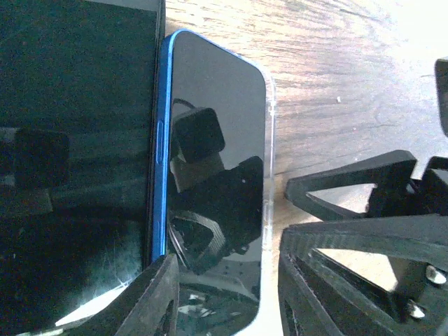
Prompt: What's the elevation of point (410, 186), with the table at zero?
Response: 0.06 m

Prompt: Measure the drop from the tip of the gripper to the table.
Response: 0.05 m

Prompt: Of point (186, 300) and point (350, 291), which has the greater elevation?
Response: Point (350, 291)

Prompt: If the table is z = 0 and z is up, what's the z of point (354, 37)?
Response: 0.00 m

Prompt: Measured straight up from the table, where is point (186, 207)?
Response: 0.02 m

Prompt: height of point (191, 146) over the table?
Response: 0.02 m

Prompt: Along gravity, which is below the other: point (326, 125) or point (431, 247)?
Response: Point (326, 125)

